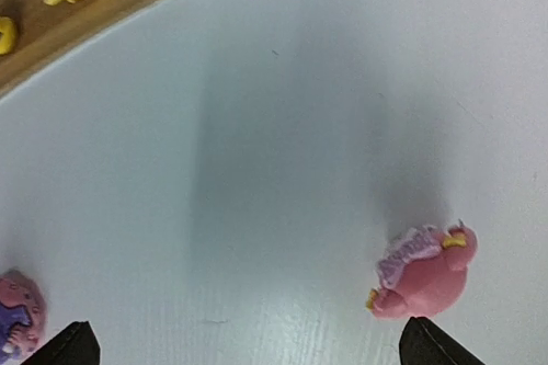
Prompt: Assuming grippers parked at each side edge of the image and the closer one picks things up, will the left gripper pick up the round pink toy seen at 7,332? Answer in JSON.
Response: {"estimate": "yes"}

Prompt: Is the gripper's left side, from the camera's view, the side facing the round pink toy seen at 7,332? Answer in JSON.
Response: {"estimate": "yes"}

